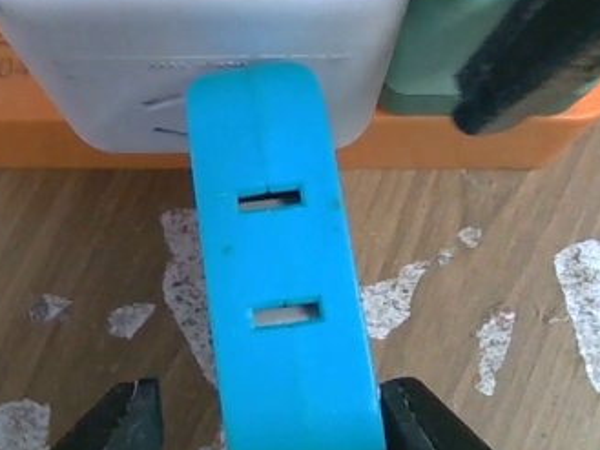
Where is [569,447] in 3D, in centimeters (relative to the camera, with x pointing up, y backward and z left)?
(-4.7, -15.8, -5.7)

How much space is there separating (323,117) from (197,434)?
96 millimetres

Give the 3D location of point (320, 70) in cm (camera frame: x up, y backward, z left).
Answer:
(2.1, -9.6, -0.3)

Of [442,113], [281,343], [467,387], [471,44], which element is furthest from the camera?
[467,387]

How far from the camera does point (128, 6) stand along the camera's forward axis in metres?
0.082

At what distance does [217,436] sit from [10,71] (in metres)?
0.088

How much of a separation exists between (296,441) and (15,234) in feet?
0.372

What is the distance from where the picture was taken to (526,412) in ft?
0.523

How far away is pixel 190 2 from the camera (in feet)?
0.270

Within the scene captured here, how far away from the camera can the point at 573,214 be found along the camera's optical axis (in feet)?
0.560

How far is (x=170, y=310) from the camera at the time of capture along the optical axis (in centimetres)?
16.2

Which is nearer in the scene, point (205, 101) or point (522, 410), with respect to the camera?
point (205, 101)

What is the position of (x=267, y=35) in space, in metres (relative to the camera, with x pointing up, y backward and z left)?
(0.024, -0.088, 0.004)

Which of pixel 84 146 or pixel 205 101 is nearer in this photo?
pixel 205 101

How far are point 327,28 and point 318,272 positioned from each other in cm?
3.1

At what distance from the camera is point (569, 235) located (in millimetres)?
169

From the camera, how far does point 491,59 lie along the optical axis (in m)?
0.078

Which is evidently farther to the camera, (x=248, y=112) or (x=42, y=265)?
(x=42, y=265)

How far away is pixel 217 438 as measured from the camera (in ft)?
0.511

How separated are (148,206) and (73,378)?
4.2cm

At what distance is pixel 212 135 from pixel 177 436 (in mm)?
93

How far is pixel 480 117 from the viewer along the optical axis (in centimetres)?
8.4

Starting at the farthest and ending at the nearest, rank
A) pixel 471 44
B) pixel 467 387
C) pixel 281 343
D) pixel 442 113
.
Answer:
pixel 467 387 → pixel 442 113 → pixel 471 44 → pixel 281 343
